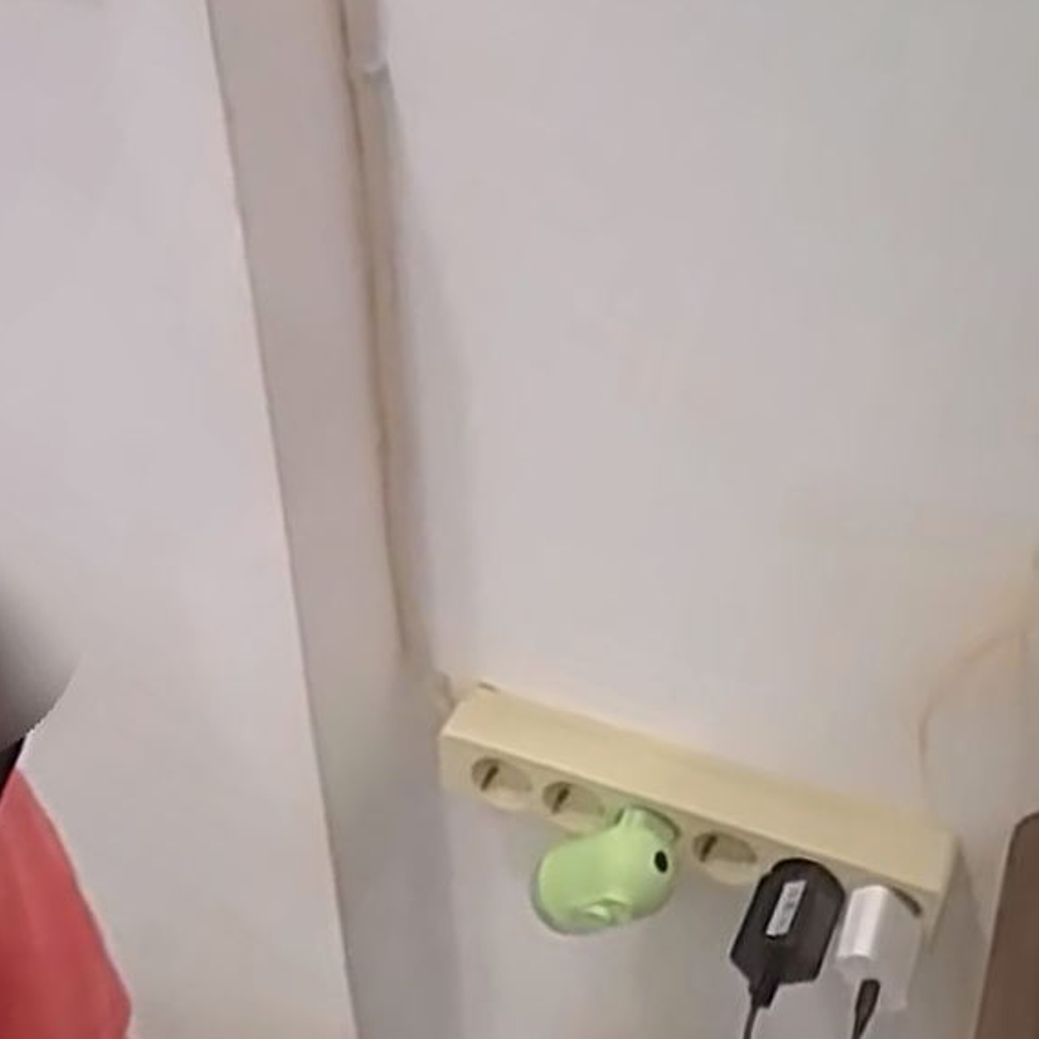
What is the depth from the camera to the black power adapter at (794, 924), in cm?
70.5
